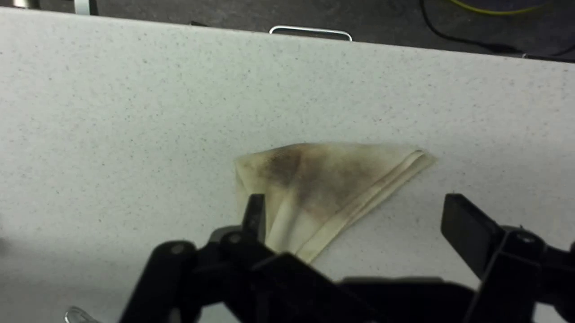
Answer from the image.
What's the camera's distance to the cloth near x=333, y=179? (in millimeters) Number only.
351

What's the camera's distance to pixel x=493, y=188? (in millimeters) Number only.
350

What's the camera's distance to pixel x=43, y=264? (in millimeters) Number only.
401

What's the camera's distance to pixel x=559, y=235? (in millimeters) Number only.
365

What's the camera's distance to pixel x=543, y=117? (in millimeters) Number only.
323

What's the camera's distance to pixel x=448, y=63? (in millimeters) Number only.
312

